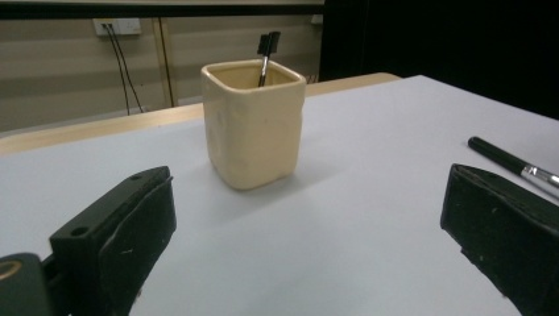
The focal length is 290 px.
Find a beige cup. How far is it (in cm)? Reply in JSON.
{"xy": [253, 115], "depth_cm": 24.2}
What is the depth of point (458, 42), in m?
1.045
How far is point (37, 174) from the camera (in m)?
0.295
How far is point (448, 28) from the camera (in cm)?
106.5
